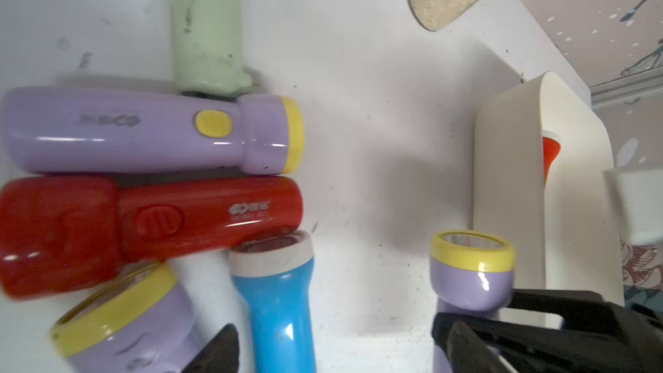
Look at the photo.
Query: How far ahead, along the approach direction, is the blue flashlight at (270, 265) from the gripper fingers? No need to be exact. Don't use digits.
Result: Forty-two millimetres.
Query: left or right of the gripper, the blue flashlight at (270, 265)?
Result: Left.
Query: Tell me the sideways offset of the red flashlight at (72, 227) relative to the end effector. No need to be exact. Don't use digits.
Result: One hundred millimetres to the left.
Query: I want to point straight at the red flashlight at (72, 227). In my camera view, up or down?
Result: Up.
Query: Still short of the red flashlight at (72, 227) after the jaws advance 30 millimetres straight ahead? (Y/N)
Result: N.
